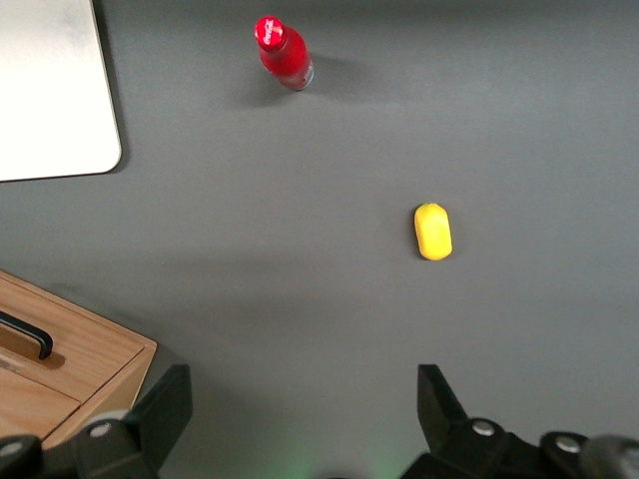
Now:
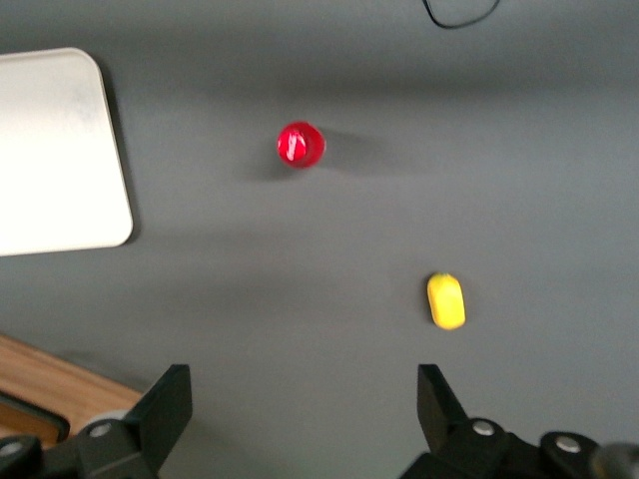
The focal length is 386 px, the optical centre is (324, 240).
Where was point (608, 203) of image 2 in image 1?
[598, 132]
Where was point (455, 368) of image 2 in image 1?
[443, 305]
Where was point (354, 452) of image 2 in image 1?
[341, 393]
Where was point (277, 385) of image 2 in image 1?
[263, 321]
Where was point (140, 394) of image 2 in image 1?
[127, 329]
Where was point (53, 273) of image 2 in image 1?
[42, 202]
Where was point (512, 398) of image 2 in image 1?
[501, 338]
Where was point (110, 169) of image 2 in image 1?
[99, 93]
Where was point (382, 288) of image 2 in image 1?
[370, 220]
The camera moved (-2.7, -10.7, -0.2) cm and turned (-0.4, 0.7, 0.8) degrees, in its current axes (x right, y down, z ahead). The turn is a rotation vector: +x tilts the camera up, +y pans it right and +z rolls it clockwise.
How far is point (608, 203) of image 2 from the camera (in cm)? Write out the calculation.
In image 1: (598, 132)
Lens distortion: small
Corrected for the turn = (598, 132) rotated by (0.4, -0.7, -0.8) degrees = (590, 126)
Disparity in y = 126 - 203 = -77 px
Pixels from centre = 126 - 240 = -114 px
Depth = (focal length · move down - pixels from centre · move ahead) / disparity = (386 · (-10.7) - (-114) · (-0.2)) / (-77) = (-4130.2 - 22.8) / (-77) = -4153 / (-77) = 53.9 cm
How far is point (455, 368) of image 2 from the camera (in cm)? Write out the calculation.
In image 1: (443, 305)
Lens distortion: small
Corrected for the turn = (443, 305) rotated by (0.4, -0.7, -0.8) degrees = (439, 300)
Disparity in y = 300 - 368 = -68 px
Pixels from centre = 300 - 240 = 60 px
Depth = (focal length · move down - pixels from centre · move ahead) / disparity = (386 · (-10.7) - 60 · (-0.2)) / (-68) = (-4130.2 - (-12)) / (-68) = -4118.2 / (-68) = 60.6 cm
